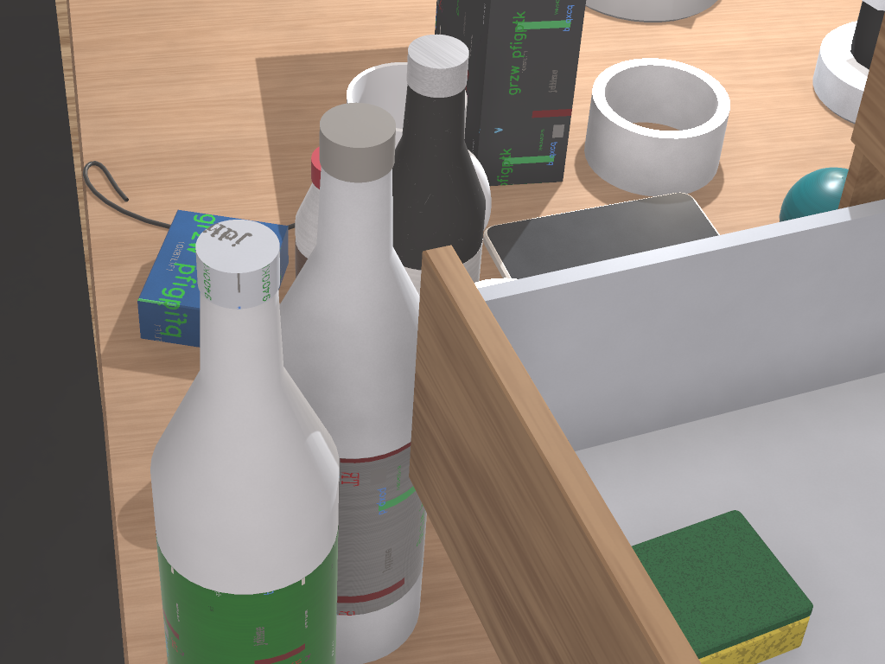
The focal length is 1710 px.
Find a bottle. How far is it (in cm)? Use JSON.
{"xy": [245, 480], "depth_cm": 65.6}
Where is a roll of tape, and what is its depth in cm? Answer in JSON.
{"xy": [660, 104], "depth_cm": 118.8}
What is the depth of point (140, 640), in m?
0.852
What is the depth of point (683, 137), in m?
1.107
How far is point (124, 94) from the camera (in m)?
1.190
